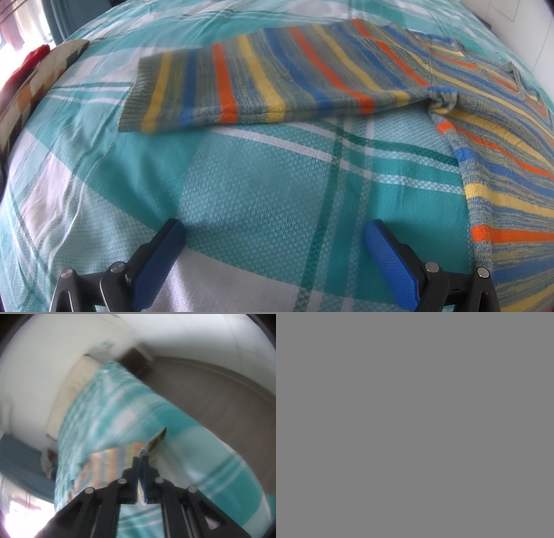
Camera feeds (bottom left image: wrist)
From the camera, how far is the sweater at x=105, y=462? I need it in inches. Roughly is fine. 10in
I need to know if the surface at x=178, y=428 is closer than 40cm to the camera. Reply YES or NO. YES
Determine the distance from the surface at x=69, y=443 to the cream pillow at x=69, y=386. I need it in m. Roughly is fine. 0.86m
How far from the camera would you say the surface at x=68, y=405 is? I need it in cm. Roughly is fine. 135cm
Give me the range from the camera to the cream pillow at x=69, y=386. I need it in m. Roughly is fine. 1.23m
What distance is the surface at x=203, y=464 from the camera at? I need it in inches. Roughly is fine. 5in
